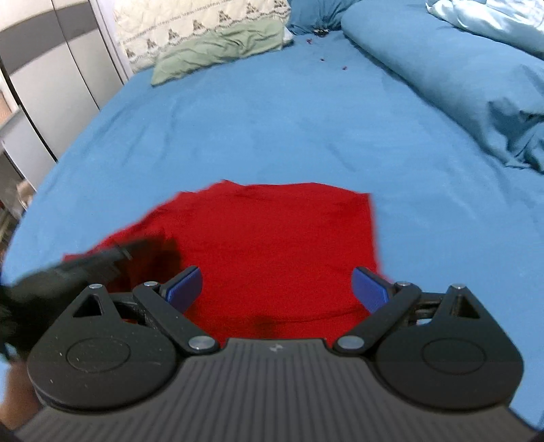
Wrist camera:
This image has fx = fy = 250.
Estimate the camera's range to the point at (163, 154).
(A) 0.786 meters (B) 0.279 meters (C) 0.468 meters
(C) 0.468 meters
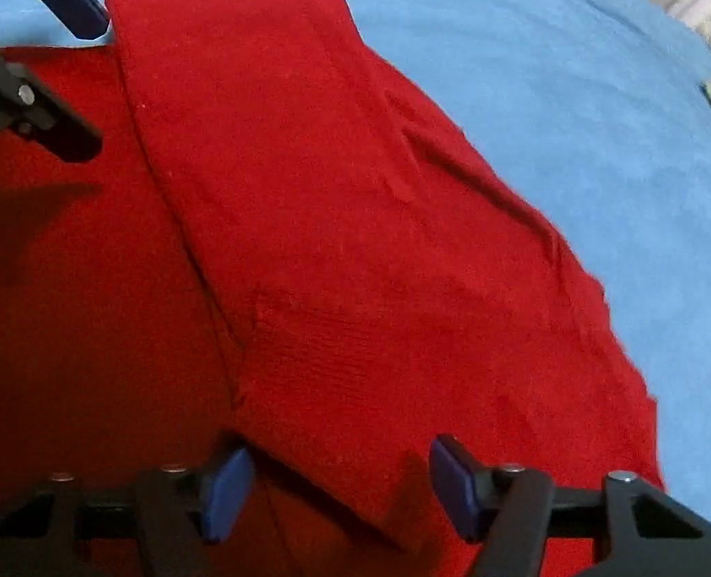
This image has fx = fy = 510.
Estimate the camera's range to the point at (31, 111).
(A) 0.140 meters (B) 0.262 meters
(A) 0.140 meters
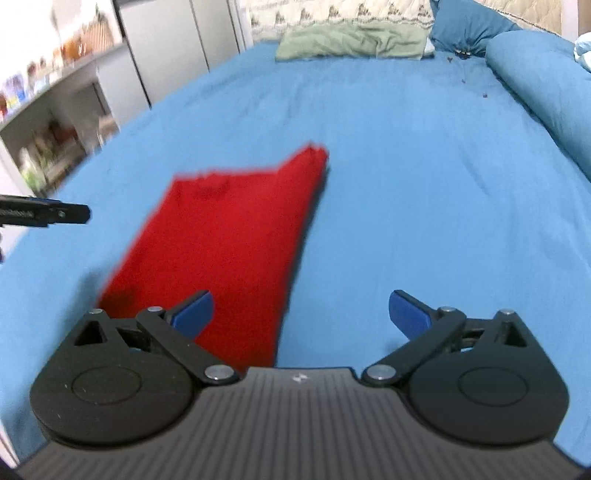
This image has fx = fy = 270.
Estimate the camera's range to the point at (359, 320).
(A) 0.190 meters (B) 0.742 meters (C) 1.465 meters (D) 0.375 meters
(A) 0.190 meters
